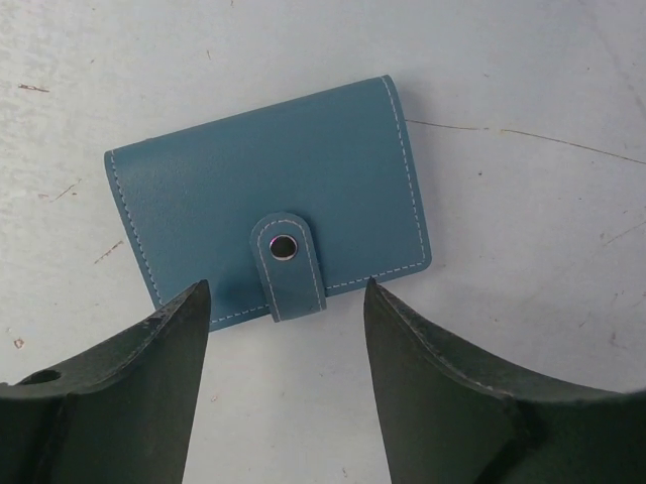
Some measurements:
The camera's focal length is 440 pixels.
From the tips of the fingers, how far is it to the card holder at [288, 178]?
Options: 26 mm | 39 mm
39 mm
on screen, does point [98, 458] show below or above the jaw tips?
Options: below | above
below
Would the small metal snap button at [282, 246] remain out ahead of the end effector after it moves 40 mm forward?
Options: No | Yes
No
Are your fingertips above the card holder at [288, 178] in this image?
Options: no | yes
no
